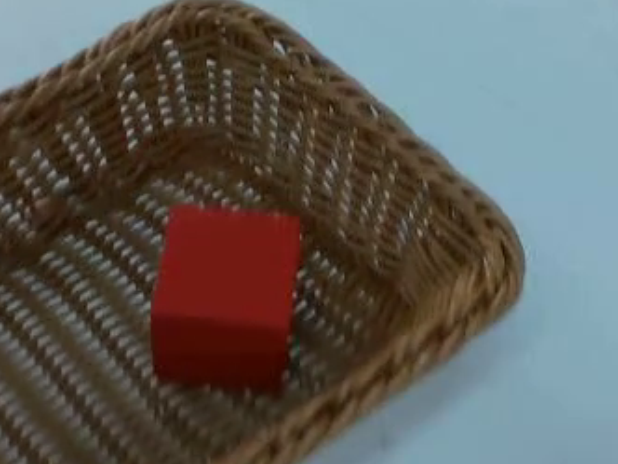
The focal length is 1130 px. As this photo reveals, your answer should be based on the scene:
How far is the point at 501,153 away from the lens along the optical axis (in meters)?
0.674

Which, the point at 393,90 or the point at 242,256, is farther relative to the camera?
the point at 393,90

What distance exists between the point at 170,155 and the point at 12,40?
0.505 ft

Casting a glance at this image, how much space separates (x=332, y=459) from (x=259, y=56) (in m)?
0.208

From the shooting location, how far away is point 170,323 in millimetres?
495

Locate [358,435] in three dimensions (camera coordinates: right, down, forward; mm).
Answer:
(24, 99, 547)

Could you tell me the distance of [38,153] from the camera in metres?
0.572

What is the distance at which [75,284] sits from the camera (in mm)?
583

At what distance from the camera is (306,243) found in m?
0.602

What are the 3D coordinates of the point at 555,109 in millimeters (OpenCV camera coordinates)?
(148, -73, 699)

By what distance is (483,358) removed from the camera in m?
0.580

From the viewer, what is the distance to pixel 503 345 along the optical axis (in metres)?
0.586

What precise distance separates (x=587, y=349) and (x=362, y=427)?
0.128 meters

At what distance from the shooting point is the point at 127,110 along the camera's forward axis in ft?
1.977

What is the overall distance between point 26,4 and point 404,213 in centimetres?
32.2

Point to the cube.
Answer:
(222, 297)

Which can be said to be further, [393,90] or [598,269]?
[393,90]

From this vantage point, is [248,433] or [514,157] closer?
[248,433]
